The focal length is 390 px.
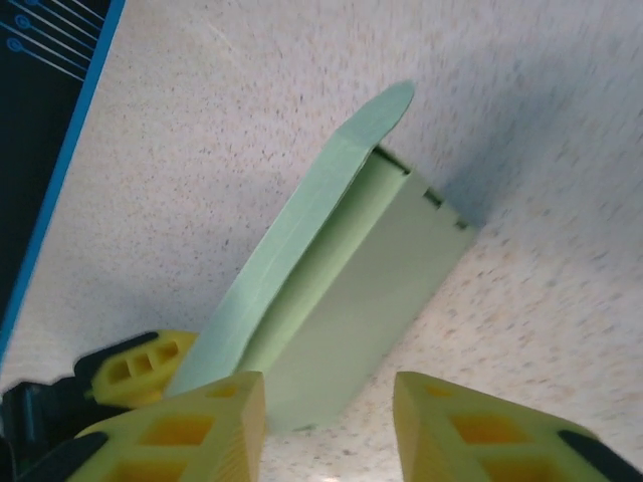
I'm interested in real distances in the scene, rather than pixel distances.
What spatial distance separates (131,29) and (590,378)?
68.3 cm

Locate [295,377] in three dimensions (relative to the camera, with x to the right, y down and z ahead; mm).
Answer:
(-12, 59, 176)

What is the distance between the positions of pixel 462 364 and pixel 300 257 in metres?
0.132

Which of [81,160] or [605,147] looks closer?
[605,147]

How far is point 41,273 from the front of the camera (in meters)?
0.561

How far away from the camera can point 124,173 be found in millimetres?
487

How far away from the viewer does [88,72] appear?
0.643 m

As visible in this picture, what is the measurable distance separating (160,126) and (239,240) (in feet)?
0.716

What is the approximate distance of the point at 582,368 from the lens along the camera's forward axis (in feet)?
0.619

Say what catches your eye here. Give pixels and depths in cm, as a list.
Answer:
- box (352,291): 16.4 cm

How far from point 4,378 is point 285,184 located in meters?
0.534

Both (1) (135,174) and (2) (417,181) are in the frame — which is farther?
(1) (135,174)

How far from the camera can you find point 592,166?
205 millimetres

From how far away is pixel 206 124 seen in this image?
0.410 m

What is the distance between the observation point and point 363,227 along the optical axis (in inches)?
5.79

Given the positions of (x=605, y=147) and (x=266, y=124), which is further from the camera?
(x=266, y=124)

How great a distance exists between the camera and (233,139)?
37.8 cm

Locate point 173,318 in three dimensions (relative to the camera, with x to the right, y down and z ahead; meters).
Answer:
(-0.141, 0.070, 0.369)
